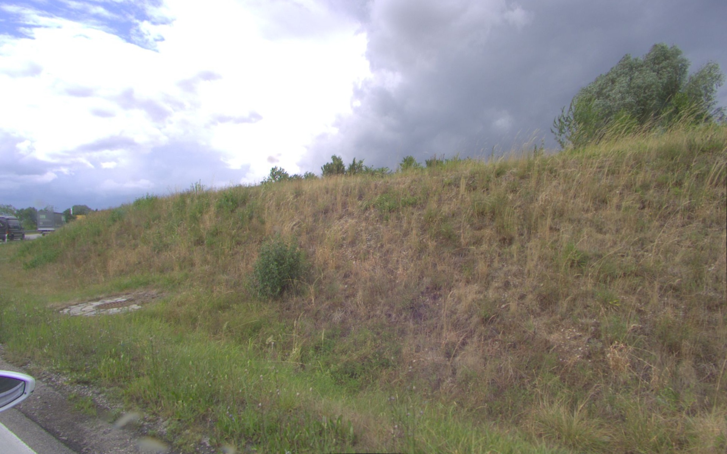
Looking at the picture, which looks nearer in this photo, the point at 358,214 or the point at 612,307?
the point at 612,307

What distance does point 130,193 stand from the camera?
72.8 feet

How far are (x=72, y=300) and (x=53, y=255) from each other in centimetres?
1105

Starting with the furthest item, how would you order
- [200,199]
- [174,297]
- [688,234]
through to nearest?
[200,199] → [174,297] → [688,234]

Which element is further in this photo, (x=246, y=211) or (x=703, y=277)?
(x=246, y=211)

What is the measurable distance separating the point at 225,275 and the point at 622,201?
8311mm

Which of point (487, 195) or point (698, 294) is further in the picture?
point (487, 195)

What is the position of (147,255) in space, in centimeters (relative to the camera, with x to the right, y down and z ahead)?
(-682, 66, 1169)

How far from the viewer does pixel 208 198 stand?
554 inches

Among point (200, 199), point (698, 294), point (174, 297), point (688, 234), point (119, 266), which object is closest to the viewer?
point (698, 294)

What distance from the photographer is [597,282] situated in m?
5.32

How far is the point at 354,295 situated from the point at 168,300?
4.09 metres

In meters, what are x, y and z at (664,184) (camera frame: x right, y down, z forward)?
(5.33, -0.85, 6.59)

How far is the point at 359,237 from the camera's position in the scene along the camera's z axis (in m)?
8.38

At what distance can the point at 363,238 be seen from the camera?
8.28 metres

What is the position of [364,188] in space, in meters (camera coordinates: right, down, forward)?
(0.03, -1.22, 10.37)

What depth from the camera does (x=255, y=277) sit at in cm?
855

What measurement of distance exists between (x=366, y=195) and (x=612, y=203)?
5.52 metres

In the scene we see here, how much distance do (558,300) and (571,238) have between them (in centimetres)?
139

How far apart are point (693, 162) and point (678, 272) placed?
2.99m

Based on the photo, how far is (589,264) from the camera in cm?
566

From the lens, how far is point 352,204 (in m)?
9.67

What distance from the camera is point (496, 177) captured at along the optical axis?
336 inches
